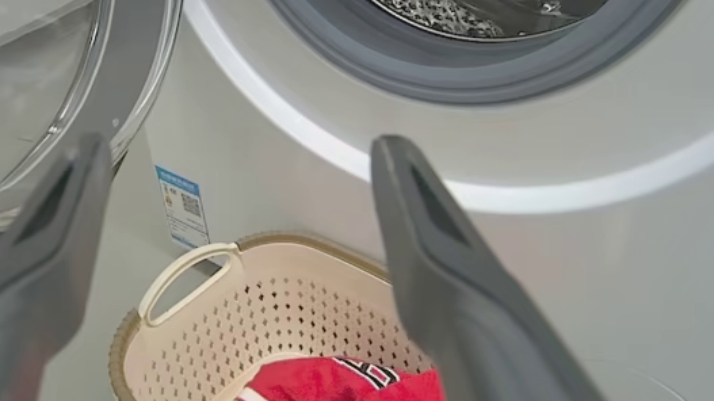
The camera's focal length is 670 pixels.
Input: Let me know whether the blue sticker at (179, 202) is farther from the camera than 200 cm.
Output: no
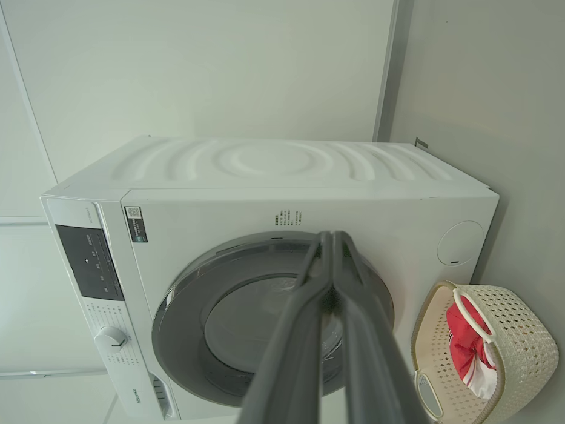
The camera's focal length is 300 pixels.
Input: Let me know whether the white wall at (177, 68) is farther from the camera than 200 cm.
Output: no
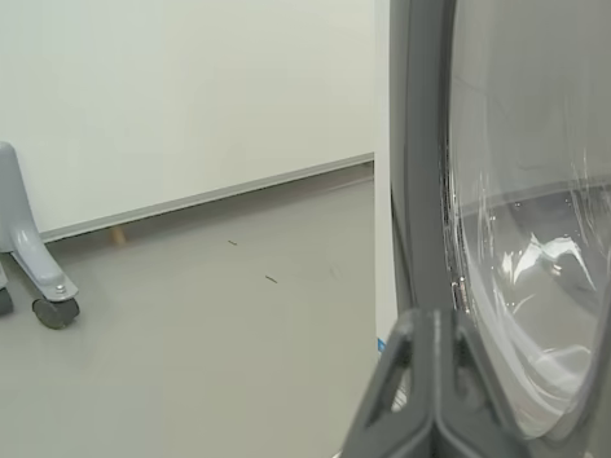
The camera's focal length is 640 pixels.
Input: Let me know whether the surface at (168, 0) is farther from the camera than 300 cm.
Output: no
